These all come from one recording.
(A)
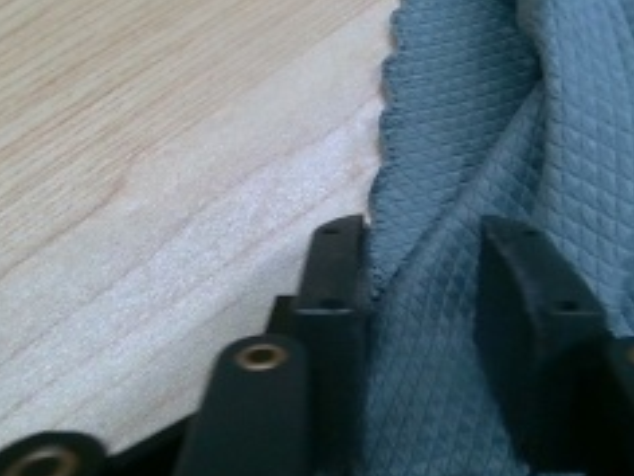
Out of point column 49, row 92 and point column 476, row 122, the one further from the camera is point column 49, row 92.
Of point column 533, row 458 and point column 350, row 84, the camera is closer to point column 533, row 458.
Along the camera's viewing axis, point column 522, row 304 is seven centimetres out.
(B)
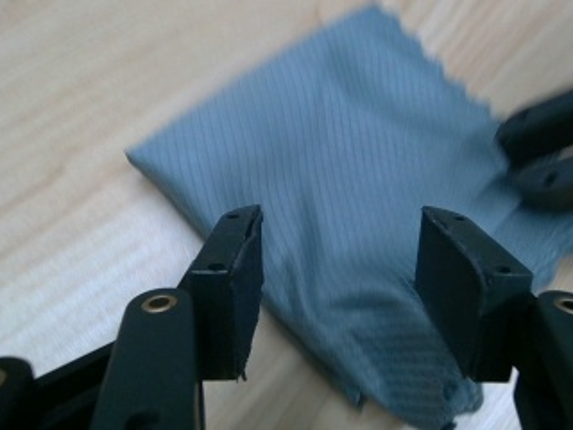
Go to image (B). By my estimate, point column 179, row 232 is thirteen centimetres from the camera.
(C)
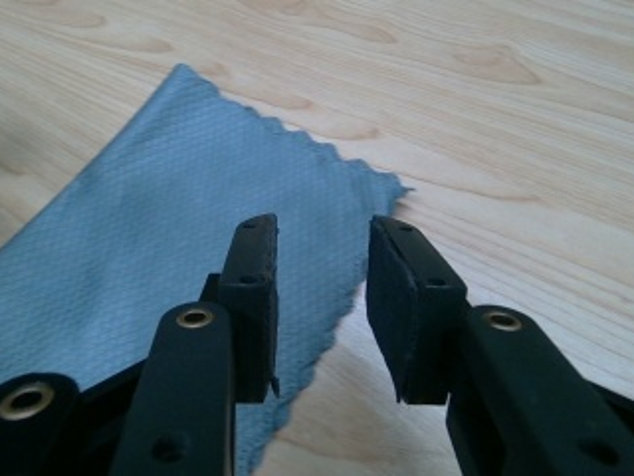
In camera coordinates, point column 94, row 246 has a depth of fifteen centimetres.
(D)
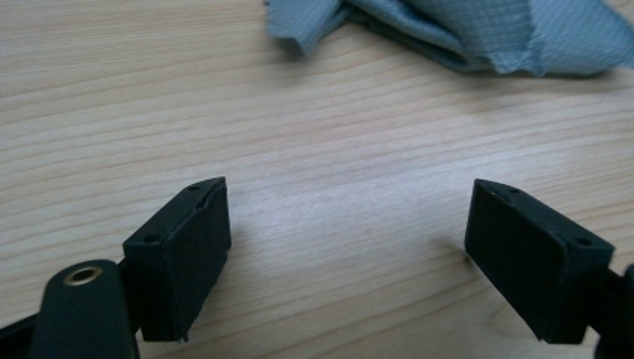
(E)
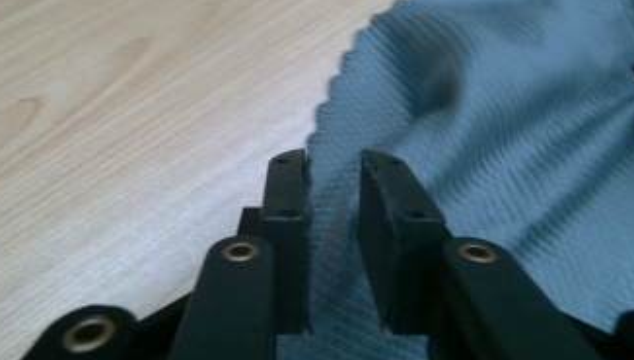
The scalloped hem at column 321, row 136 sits fifteen centimetres from the camera.
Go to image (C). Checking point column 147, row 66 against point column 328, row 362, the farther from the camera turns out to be point column 147, row 66.
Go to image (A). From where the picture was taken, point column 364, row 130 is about thirteen centimetres away.
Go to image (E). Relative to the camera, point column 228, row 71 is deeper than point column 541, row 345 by twelve centimetres.
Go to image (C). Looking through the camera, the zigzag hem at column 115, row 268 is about fifteen centimetres away.
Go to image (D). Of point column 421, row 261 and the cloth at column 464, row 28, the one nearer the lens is point column 421, row 261.
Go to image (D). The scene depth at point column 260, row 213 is eleven centimetres.
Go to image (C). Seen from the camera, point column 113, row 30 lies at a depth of twenty-two centimetres.
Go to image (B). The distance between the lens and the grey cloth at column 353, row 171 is thirteen centimetres.
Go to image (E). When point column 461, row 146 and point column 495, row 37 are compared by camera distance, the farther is point column 495, row 37.
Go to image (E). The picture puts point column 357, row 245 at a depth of twelve centimetres.
